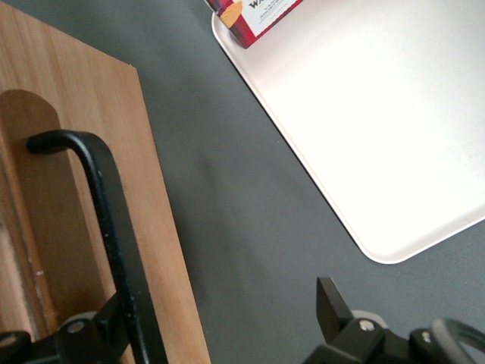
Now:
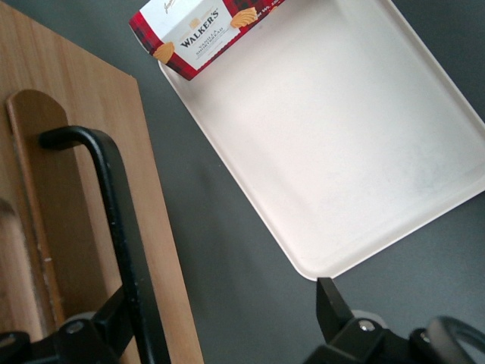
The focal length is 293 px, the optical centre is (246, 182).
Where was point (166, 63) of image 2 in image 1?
[230, 27]
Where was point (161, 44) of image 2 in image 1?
[231, 3]
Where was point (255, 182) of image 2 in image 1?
[318, 159]
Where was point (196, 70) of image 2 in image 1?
[255, 36]
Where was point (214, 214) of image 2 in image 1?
[271, 193]
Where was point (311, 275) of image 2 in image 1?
[376, 257]
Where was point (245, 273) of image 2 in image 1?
[304, 255]
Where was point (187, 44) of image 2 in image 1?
[255, 4]
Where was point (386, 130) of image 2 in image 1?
[471, 100]
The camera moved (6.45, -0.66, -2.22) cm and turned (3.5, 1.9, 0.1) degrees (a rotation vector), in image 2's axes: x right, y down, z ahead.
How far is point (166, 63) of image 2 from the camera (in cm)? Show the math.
Match in image 1: (230, 27)
Lens distortion: small
Without the rotation = (230, 27) rotated by (-3.5, -1.9, -0.1) degrees = (221, 49)
Parallax in x = 221 − 166 = 55 px
Pixels from centre = 221 − 246 = -25 px
Depth = (focal length × move right − pixels from centre × move ahead) / parallax = (293 × 6.45 − (-25) × (-2.22)) / 55 = (1889.85 − 55.5) / 55 = 1834.35 / 55 = 33.4 cm
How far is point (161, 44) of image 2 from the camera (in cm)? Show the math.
Match in image 1: (231, 3)
Lens distortion: small
Without the rotation = (231, 3) rotated by (-3.5, -1.9, -0.1) degrees = (222, 26)
Parallax in x = 222 − 161 = 61 px
Pixels from centre = 222 − 246 = -24 px
Depth = (focal length × move right − pixels from centre × move ahead) / parallax = (293 × 6.45 − (-24) × (-2.22)) / 61 = (1889.85 − 53.28) / 61 = 1836.57 / 61 = 30.1 cm
